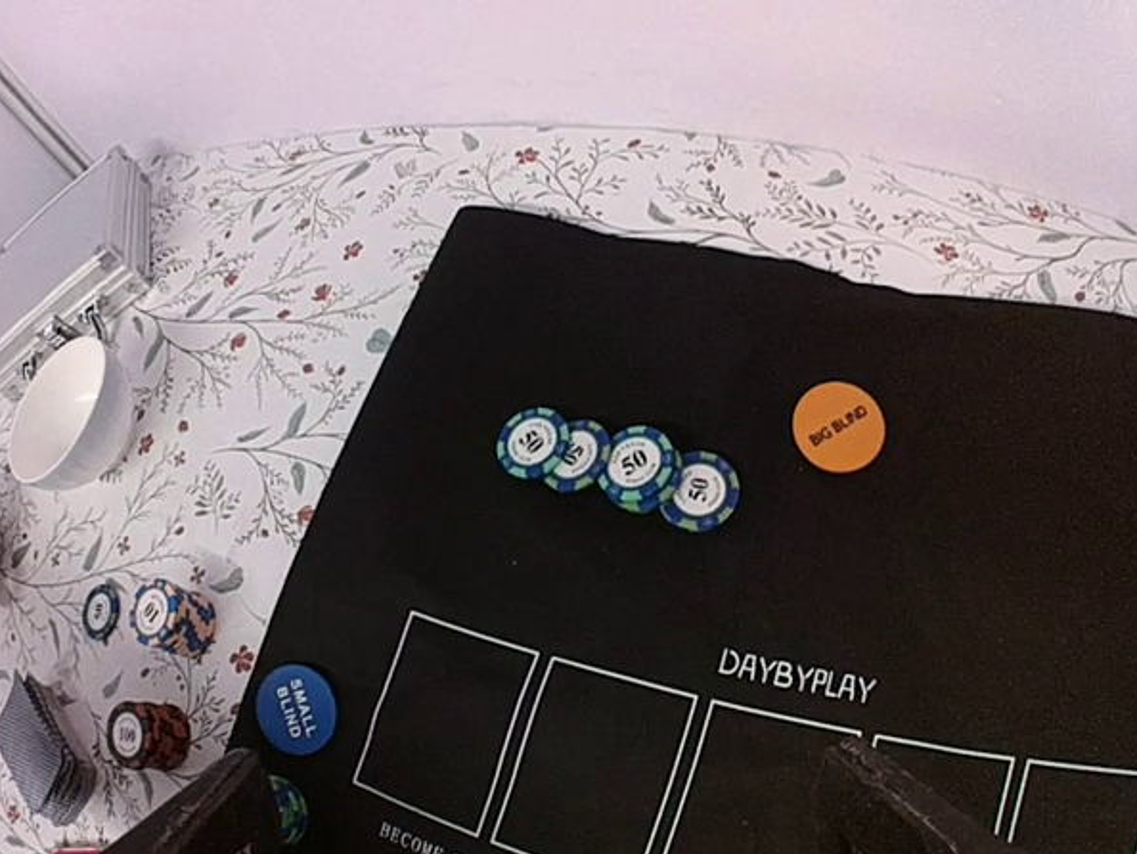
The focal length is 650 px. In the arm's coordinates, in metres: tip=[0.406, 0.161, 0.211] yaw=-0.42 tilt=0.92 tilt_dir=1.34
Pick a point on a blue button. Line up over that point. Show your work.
Blue button: at (297, 709)
Where the gripper would land: (649, 762)
Gap right in the image ≈ -0.178 m
Gap up in the image ≈ 0.025 m
Image right, in the arm's axes = (cos(yaw), sin(yaw)) = (cos(-0.42), sin(-0.42)) = (0.913, -0.408)
Image up, in the arm's axes = (-sin(yaw), cos(yaw)) = (0.408, 0.913)
Move = gap right · image right + gap up · image up = -0.178 · (0.913, -0.408) + 0.025 · (0.408, 0.913) = (-0.152, 0.095) m
New position = tip + move = (0.406, 0.161) + (-0.152, 0.095) = (0.254, 0.256) m
Length of the move = √((-0.152)² + 0.095²) = 0.179 m
Lined up before moving (within 0.02 m)? 0.179 ≥ 0.02, so no
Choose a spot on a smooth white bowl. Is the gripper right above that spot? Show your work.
Smooth white bowl: at (81, 454)
Where the gripper would land: (649, 762)
Gap right in the image ≈ -0.352 m
Gap up in the image ≈ 0.173 m
Image right, in the arm's axes = (cos(yaw), sin(yaw)) = (cos(-0.42), sin(-0.42)) = (0.913, -0.408)
Image up, in the arm's axes = (-sin(yaw), cos(yaw)) = (0.408, 0.913)
Move = gap right · image right + gap up · image up = -0.352 · (0.913, -0.408) + 0.173 · (0.408, 0.913) = (-0.251, 0.302) m
New position = tip + move = (0.406, 0.161) + (-0.251, 0.302) = (0.155, 0.463) m
Length of the move = √((-0.251)² + 0.302²) = 0.393 m
Lined up (within 0.02 m)? 0.393 ≥ 0.02, so no
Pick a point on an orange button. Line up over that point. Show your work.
Orange button: at (837, 416)
Where the gripper would land: (649, 762)
Gap right in the image ≈ 0.109 m
Gap up in the image ≈ 0.156 m
Image right, in the arm's axes = (cos(yaw), sin(yaw)) = (cos(-0.42), sin(-0.42)) = (0.913, -0.408)
Image up, in the arm's axes = (-sin(yaw), cos(yaw)) = (0.408, 0.913)
Move = gap right · image right + gap up · image up = 0.109 · (0.913, -0.408) + 0.156 · (0.408, 0.913) = (0.163, 0.098) m
New position = tip + move = (0.406, 0.161) + (0.163, 0.098) = (0.569, 0.259) m
Length of the move = √(0.163² + 0.098²) = 0.190 m
Lined up before moving (within 0.02 m)? 0.190 ≥ 0.02, so no
